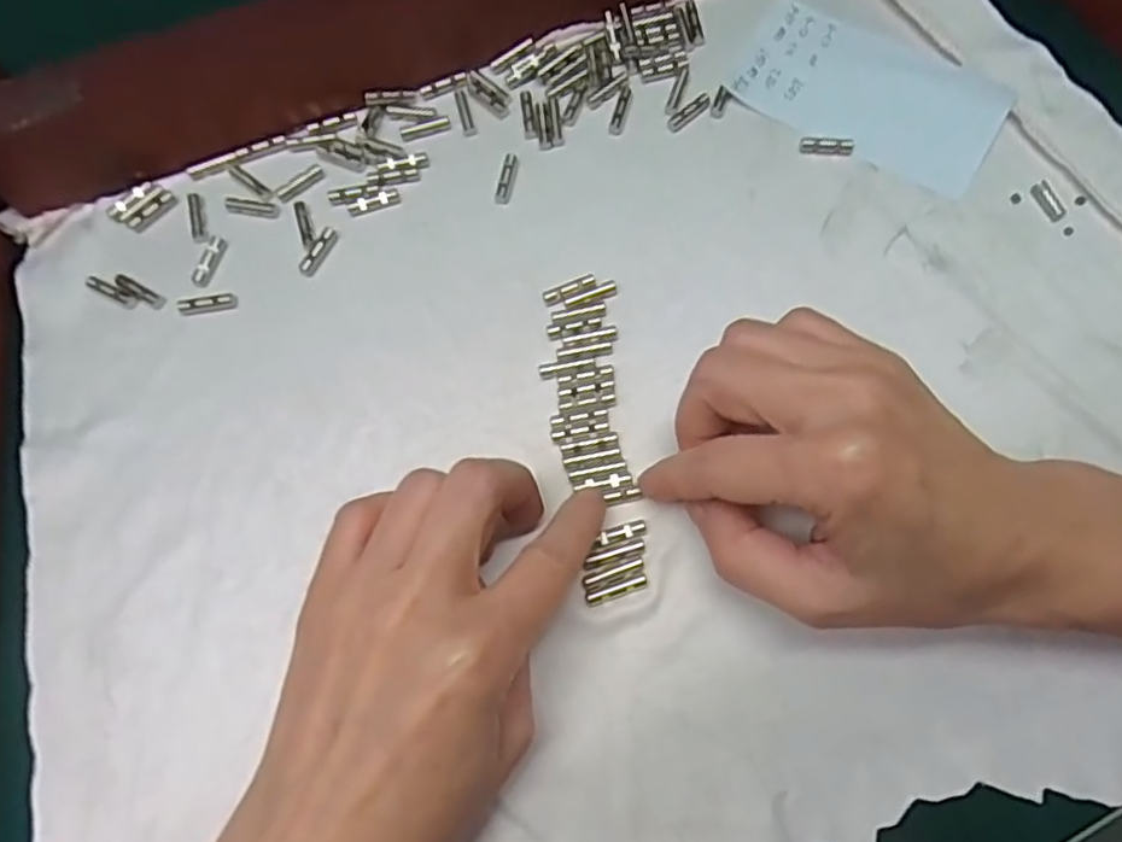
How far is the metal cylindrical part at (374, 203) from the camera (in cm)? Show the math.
Opposite edges: (348, 210), (400, 194)
True size ≈ 2.1 cm
Apparent size = sqrt((400 - 348)^2 + (210 - 194)^2) = 54 px
Focal length ≈ 730 px
Depth = focal length * true size / apparent size = 730 * 2.1 / 54 = 28.4 cm
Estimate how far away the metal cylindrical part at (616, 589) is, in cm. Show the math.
Opposite edges: (586, 600), (648, 580)
True size ≈ 2.1 cm
Apparent size = sqrt((648 - 586)^2 + (600 - 580)^2) = 65 px
Depth = focal length * true size / apparent size = 730 * 2.1 / 65 = 23.6 cm
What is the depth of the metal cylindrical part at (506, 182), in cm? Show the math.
Opposite edges: (513, 153), (500, 204)
True size ≈ 2.1 cm
Apparent size = sqrt((513 - 500)^2 + (204 - 153)^2) = 53 px
Depth = focal length * true size / apparent size = 730 * 2.1 / 53 = 28.9 cm
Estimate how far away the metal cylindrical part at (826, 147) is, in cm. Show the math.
Opposite edges: (798, 145), (853, 148)
True size ≈ 2.2 cm
Apparent size = sqrt((853 - 798)^2 + (148 - 145)^2) = 55 px
Depth = focal length * true size / apparent size = 730 * 2.2 / 55 = 29.2 cm
